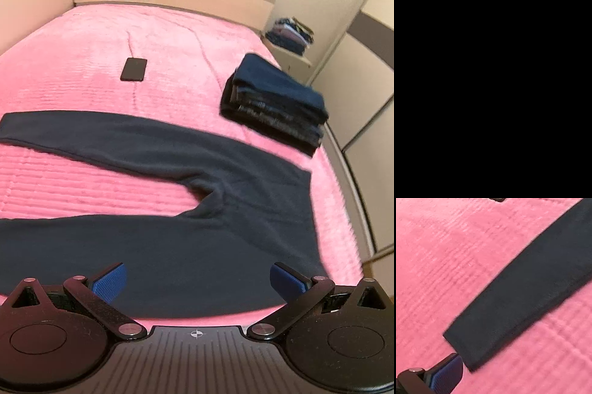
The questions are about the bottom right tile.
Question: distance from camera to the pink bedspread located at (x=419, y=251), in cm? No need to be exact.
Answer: 62 cm

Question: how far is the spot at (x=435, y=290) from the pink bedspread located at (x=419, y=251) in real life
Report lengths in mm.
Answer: 158 mm

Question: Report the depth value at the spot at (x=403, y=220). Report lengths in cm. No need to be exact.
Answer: 75 cm

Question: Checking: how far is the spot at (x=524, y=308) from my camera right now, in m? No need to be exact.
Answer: 0.41 m

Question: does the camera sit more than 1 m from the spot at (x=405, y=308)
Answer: No

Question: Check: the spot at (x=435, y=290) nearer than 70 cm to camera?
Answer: Yes

